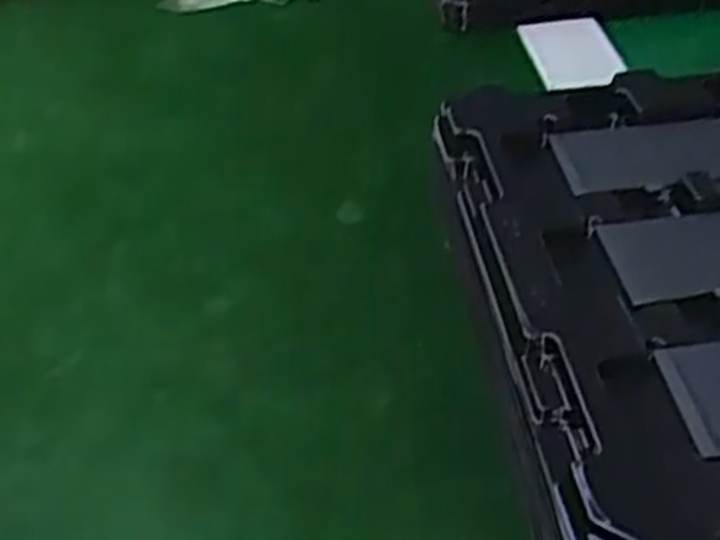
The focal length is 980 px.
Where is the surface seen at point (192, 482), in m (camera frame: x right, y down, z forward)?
(-0.050, 0.064, 0.295)

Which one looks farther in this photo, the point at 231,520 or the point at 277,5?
the point at 277,5

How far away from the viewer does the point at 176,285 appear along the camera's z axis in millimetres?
362

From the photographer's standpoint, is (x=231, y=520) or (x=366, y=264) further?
(x=366, y=264)

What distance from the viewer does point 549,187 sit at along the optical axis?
32.6cm

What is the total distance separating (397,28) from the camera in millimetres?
531

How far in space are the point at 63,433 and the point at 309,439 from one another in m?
0.077

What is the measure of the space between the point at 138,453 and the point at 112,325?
0.062 m

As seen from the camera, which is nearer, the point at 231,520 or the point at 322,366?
the point at 231,520

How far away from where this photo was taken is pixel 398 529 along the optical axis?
27.5 cm

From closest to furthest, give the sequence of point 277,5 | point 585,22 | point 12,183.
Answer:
point 12,183, point 585,22, point 277,5

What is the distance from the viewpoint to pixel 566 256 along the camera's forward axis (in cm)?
29.9

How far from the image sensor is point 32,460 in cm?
30.3

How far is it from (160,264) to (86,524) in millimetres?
116

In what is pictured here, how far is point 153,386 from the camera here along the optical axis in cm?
32.0

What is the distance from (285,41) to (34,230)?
0.204 m

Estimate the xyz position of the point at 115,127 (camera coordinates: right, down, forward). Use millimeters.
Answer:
(-110, -64, 444)

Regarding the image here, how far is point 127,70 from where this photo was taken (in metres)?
0.487

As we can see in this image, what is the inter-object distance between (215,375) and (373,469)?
0.065m

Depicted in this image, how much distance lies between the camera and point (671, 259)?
29.2 centimetres

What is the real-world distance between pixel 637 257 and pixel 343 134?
7.31 inches

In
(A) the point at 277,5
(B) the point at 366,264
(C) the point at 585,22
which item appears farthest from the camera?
(A) the point at 277,5

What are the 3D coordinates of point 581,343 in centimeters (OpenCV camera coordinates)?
(5.9, 2.0, 26.0)
